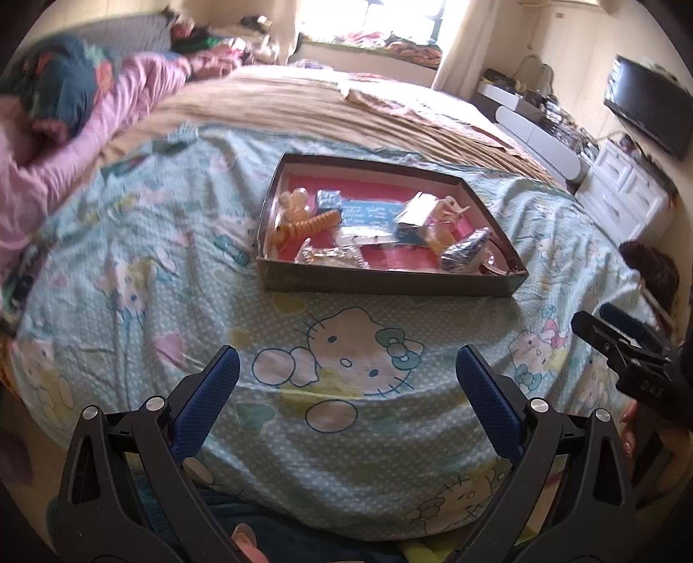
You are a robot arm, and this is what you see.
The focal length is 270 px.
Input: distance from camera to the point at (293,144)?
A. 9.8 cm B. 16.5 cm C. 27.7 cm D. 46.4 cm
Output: D.
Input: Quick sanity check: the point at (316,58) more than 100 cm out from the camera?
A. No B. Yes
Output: B.
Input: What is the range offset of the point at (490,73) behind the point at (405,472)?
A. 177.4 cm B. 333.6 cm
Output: A.
